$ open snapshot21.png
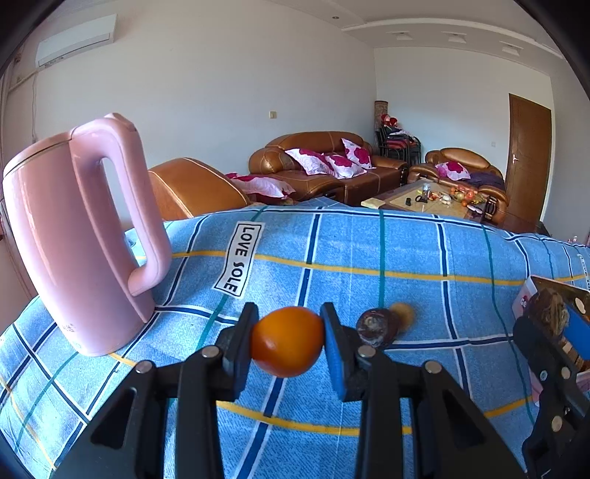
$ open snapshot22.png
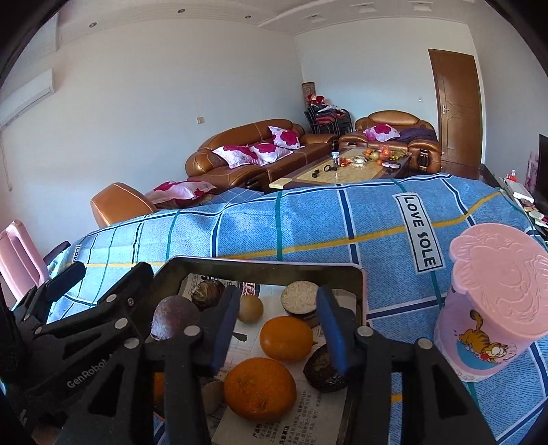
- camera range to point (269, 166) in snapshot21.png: 213.7 cm
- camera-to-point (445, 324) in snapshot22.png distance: 10.2 cm
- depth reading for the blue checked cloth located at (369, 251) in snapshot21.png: 23.7 cm
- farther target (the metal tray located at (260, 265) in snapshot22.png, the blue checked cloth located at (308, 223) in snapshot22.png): The blue checked cloth
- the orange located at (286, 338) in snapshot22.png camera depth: 13.3 cm
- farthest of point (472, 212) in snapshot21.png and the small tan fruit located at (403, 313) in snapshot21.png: Point (472, 212) in snapshot21.png
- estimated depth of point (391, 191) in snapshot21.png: 159.9 cm
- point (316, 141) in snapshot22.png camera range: 292.8 cm
